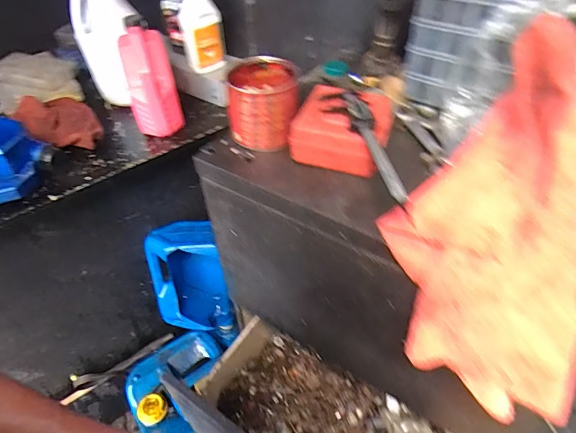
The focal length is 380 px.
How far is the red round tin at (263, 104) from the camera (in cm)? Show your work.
Endpoints: (262, 56), (262, 151)
Actual span ≈ 13.7 cm
Span in the image = 151 - 56 = 95 px
Distance from the camera = focal length × actual span / span in the image = 380 × 13.7 / 95 = 54.8 cm
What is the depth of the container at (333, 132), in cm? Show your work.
Endpoints: (293, 118), (389, 139)
Actual span ≈ 13.4 cm
Span in the image = √((389 - 293)² + (139 - 118)²) = 98 px
Distance from the camera = focal length × actual span / span in the image = 380 × 13.4 / 98 = 52.0 cm
